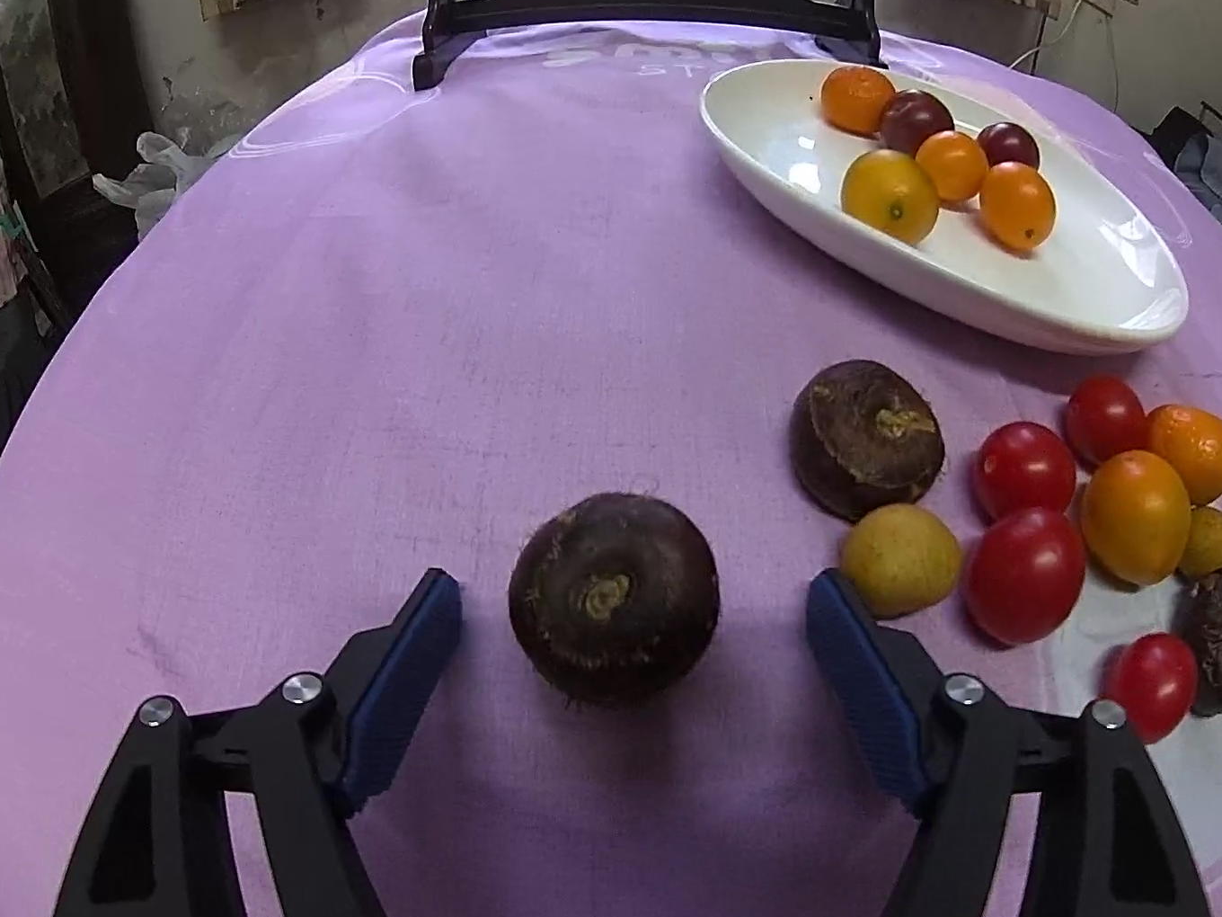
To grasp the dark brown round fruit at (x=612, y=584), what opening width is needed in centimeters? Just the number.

4

